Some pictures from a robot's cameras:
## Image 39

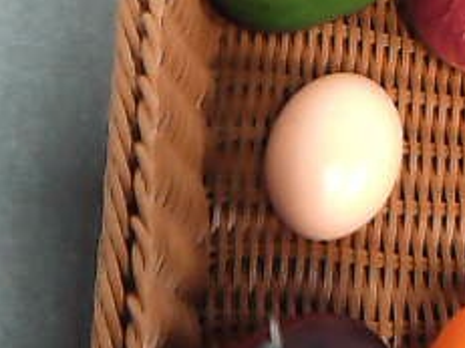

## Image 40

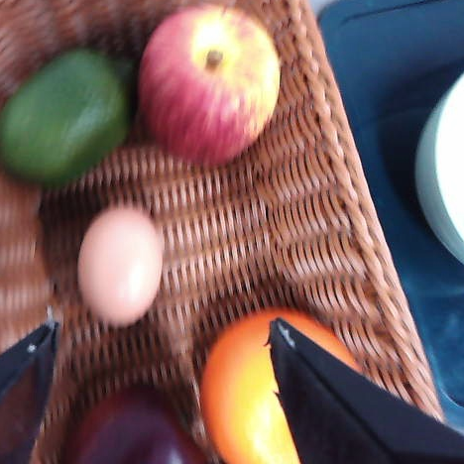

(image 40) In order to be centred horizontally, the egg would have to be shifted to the right.
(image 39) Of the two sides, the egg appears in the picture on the right.
